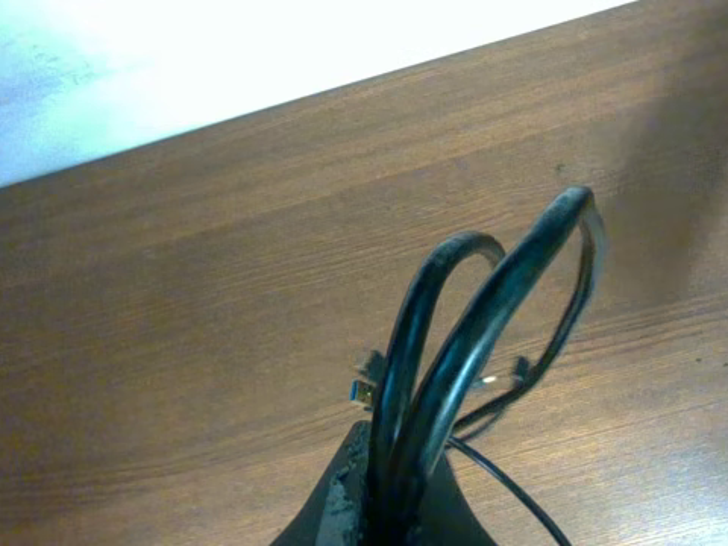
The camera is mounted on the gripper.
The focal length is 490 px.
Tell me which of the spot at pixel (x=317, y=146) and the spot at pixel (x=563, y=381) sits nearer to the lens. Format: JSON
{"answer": "spot at pixel (x=563, y=381)"}
